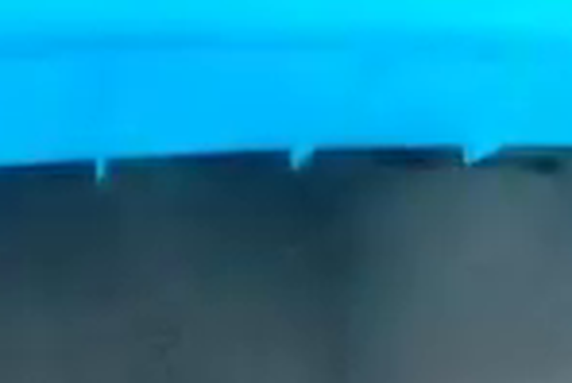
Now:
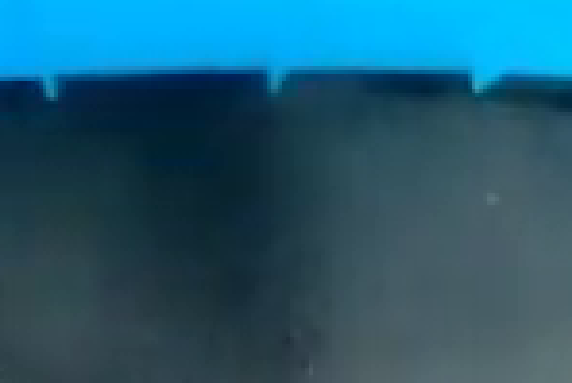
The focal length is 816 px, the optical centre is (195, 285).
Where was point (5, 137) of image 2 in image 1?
[48, 203]
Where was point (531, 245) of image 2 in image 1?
[514, 293]
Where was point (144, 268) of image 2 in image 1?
[182, 324]
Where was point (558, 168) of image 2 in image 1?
[537, 223]
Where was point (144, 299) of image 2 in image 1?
[183, 351]
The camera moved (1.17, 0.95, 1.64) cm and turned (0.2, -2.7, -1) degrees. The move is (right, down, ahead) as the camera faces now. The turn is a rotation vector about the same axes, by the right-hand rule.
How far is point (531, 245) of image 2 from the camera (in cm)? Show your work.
In image 1: (514, 293)
Lens distortion: too large to triangulate
Depth by eye ~ 12.4 cm
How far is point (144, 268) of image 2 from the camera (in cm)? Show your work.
In image 1: (182, 324)
Lens distortion: small
Without the rotation = (182, 324) rotated by (-0.2, 2.7, 1) degrees = (220, 327)
Shift in x = 220 - 144 = 76 px
Pixels from centre = 220 - 195 = 25 px
Depth = (focal length * move right - pixels from centre * move ahead) / shift = (816 * 1.17 - 25 * 1.64) / 76 = (954.72 - 41) / 76 = 913.72 / 76 = 12.0 cm
